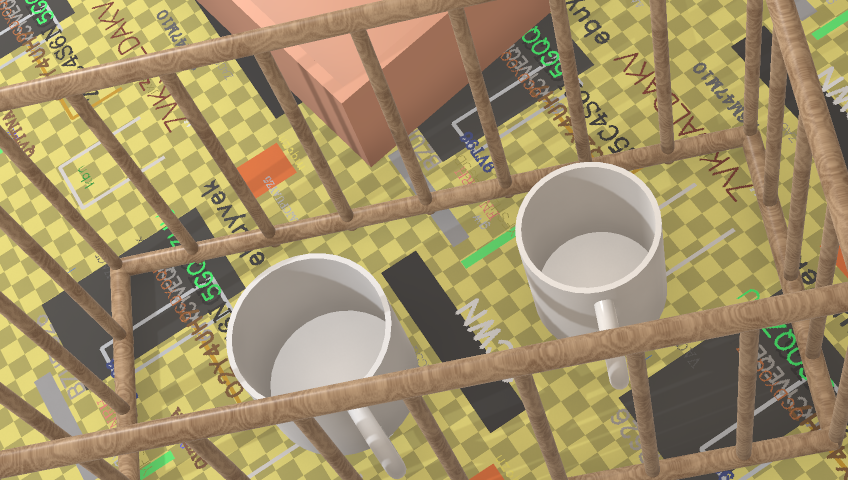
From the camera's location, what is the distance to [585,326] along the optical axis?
0.75 metres

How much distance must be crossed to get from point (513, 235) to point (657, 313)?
0.321ft

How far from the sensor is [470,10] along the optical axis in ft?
2.68

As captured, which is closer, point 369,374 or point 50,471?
point 369,374

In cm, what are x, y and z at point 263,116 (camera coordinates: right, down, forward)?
(-9.9, -7.6, 88.8)

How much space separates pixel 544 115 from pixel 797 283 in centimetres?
18.2

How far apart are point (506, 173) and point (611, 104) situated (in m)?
0.09

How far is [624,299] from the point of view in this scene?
724mm

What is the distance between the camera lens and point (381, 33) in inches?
35.20

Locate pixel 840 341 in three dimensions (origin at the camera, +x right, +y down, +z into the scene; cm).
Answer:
(22.0, 5.4, 75.9)

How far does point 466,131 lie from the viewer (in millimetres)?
856

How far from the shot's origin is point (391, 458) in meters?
0.72

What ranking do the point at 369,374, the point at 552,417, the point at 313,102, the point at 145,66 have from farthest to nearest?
the point at 313,102, the point at 552,417, the point at 369,374, the point at 145,66

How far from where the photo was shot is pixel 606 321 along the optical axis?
2.331 ft

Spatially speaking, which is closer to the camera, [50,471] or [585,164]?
[585,164]

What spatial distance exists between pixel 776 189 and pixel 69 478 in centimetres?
42.3

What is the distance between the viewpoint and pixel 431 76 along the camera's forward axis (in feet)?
2.74

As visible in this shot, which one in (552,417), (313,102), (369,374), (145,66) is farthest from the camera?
(313,102)

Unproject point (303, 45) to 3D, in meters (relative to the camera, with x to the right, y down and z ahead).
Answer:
(-0.076, -0.122, 0.901)

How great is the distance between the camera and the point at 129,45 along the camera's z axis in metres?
0.93

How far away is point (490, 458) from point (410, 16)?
24.9 cm

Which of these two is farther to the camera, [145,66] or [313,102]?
[313,102]

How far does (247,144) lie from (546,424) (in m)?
0.32
